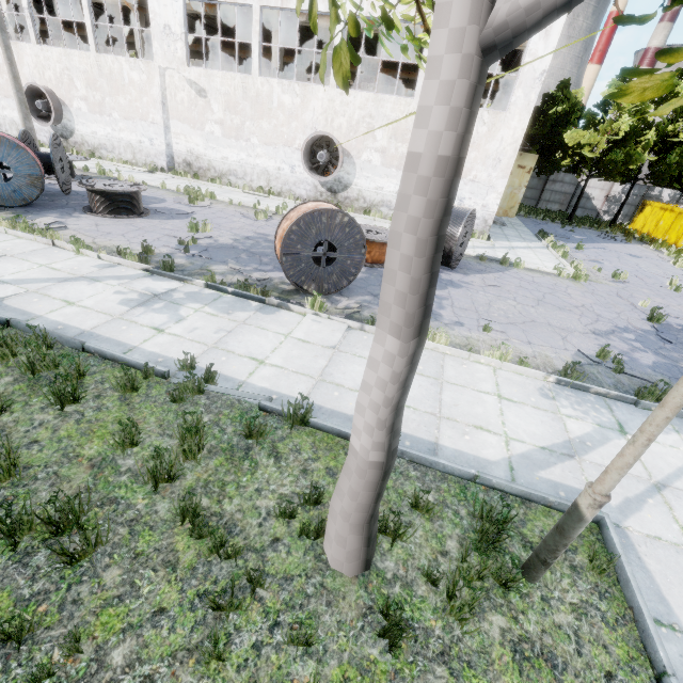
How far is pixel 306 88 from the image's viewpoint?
651 inches

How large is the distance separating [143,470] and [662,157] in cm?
3946

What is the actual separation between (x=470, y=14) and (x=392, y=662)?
3976 mm

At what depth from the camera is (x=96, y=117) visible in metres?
20.4

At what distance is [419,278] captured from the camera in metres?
1.73

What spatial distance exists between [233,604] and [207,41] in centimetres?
4512

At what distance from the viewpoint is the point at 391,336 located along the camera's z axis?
1.97 metres

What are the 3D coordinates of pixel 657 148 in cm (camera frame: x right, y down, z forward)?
(2510, -1528, 2709)

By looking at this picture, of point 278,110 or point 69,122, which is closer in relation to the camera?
point 278,110

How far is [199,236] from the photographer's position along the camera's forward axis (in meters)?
11.1

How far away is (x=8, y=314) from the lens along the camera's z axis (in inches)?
233

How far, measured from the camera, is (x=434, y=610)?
302 centimetres

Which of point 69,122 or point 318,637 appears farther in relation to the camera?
point 69,122

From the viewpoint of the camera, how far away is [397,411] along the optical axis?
7.93 feet

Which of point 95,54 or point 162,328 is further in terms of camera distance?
point 95,54

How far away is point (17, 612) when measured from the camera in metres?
2.61

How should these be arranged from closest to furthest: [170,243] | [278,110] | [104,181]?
[170,243], [104,181], [278,110]

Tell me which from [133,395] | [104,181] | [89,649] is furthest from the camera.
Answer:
[104,181]

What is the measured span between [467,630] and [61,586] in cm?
341

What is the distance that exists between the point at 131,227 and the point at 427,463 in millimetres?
11470

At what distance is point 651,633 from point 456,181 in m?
4.20

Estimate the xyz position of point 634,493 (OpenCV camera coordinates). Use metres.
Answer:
(3.87, 2.01, 4.52)

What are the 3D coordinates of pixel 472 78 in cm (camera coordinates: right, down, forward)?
(52, -104, 135)
